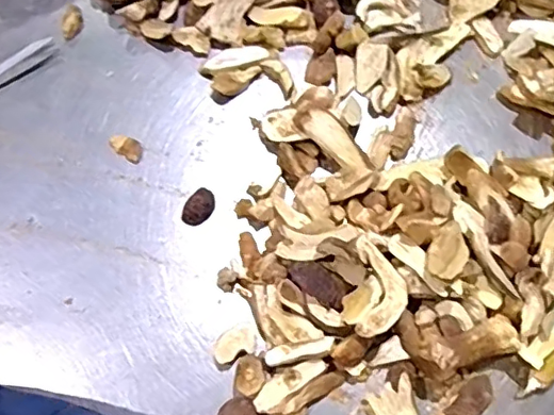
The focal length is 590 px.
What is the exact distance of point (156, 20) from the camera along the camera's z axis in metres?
0.45

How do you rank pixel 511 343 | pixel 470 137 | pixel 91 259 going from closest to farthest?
pixel 511 343, pixel 91 259, pixel 470 137

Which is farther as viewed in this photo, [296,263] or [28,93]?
[28,93]

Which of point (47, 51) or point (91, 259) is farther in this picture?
point (47, 51)

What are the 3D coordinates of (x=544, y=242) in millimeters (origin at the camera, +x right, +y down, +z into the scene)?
(168, 22, 381)

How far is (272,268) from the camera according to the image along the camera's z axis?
1.230ft

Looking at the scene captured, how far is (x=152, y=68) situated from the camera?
1.449ft

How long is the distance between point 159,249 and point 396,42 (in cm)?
23.2

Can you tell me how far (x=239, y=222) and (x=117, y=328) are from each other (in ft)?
0.34

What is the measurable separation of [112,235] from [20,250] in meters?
0.06

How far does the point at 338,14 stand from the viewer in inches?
17.58

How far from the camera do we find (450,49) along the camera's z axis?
1.466ft

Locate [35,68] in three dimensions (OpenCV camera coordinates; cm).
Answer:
(-18.2, -10.5, 43.7)

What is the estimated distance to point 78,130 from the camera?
0.42 m

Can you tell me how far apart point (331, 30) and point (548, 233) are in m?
0.21

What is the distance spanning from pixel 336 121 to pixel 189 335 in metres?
0.17

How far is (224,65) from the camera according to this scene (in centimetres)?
43.5

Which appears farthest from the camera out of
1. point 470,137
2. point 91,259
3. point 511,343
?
point 470,137

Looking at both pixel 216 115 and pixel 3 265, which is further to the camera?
pixel 216 115

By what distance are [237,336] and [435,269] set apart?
124mm

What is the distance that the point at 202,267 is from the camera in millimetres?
387

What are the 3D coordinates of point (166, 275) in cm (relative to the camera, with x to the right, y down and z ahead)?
(-7.2, 4.4, 38.6)

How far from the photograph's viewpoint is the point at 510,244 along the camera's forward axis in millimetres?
370
